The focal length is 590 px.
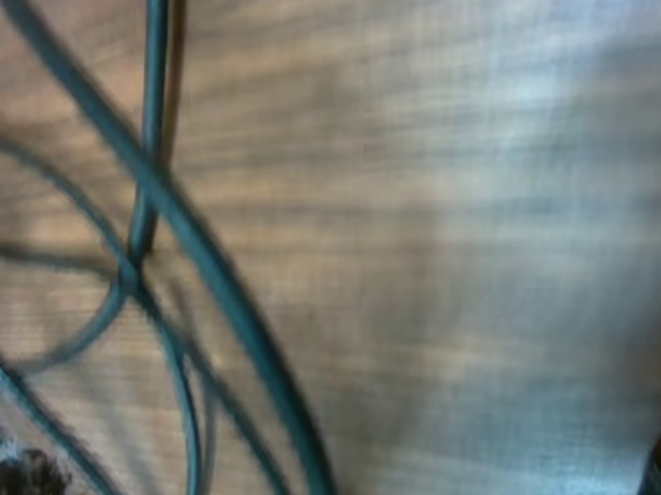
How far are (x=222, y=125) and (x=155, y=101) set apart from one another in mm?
16

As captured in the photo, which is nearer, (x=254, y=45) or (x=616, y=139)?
(x=616, y=139)

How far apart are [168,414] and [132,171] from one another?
0.200ft

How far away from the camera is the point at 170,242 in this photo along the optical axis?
135 millimetres

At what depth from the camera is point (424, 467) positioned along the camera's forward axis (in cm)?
11.3

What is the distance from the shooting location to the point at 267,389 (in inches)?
5.09

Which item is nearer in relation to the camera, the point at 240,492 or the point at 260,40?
the point at 260,40

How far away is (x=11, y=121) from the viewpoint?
154mm

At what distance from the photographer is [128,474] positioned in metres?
0.16

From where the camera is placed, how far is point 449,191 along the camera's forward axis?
0.10m

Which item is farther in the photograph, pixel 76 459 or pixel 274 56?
pixel 76 459

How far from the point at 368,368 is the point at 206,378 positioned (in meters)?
0.04

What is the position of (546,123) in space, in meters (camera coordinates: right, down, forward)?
(0.034, -0.019, 0.090)

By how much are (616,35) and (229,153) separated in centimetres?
7.4

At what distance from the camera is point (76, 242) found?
15.1 centimetres

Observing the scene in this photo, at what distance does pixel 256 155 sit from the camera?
11.8cm

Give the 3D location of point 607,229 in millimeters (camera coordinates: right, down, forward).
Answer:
(43, -3, 88)

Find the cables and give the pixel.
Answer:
(217,301)
